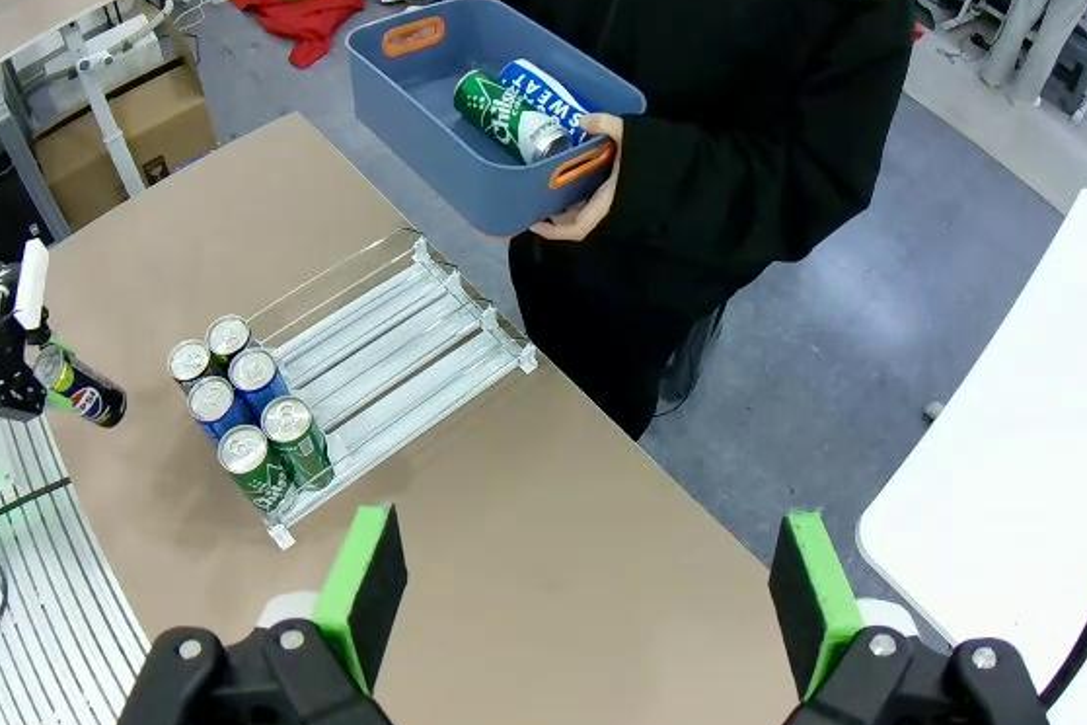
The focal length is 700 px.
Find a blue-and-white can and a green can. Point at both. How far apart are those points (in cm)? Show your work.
Blue-and-white can: at (524, 78), depth ≈ 68.6 cm
Green can: at (528, 133), depth ≈ 66.3 cm
Gap across the image ≈ 6.6 cm
Depth gap = 68.6 - 66.3 = 2.3 cm
Straight-line distance = √(gap across the image² + depth gap²) = √(6.6² + 2.3²) = 7.0 cm
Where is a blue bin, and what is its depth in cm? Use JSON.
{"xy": [412, 59], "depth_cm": 73.5}
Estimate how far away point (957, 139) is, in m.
2.795
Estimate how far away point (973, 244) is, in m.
2.392
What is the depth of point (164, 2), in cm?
248.8
